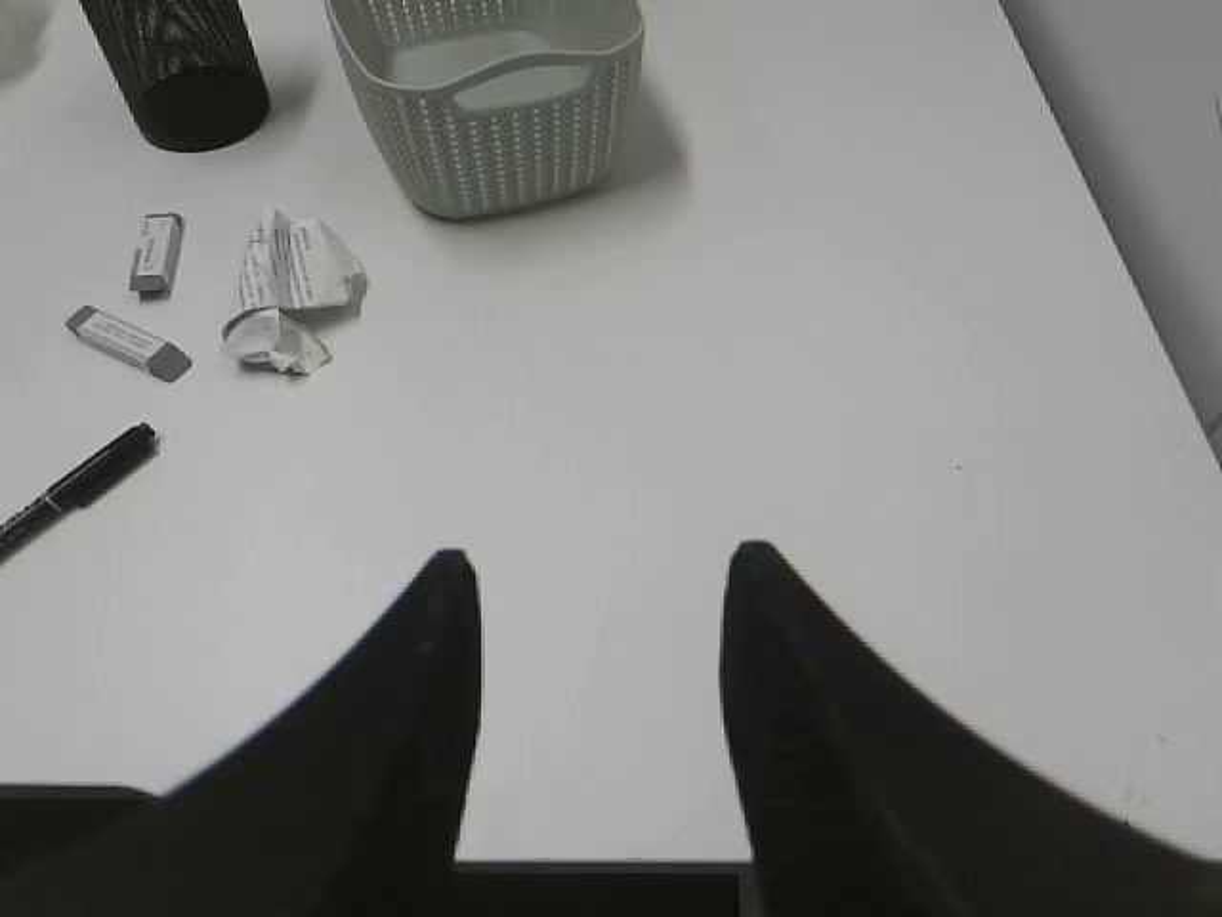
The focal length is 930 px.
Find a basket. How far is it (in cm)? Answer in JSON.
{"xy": [493, 104], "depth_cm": 48.3}
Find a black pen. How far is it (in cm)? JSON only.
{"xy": [90, 478], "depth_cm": 39.7}
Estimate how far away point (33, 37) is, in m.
0.612
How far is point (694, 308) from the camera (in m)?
0.465
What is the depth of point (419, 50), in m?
0.601
